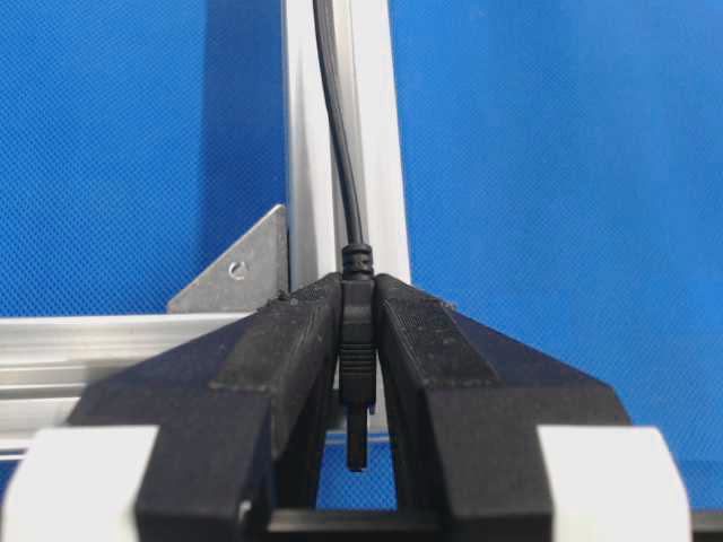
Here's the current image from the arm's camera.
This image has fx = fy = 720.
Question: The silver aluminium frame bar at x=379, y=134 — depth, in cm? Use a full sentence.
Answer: The range from the camera to the silver aluminium frame bar at x=379, y=134 is 18.1 cm.

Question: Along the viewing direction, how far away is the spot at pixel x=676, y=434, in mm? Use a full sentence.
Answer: The spot at pixel x=676, y=434 appears at a camera distance of 202 mm.

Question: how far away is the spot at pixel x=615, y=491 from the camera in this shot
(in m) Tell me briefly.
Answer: The spot at pixel x=615, y=491 sits 0.062 m from the camera.

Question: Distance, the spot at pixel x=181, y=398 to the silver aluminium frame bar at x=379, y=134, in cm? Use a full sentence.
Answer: Going straight from the spot at pixel x=181, y=398 to the silver aluminium frame bar at x=379, y=134 covers 12.0 cm.

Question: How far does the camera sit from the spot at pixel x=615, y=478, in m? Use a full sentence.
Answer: The z-distance from the camera to the spot at pixel x=615, y=478 is 0.063 m.

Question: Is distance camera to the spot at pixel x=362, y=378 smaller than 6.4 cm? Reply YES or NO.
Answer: NO

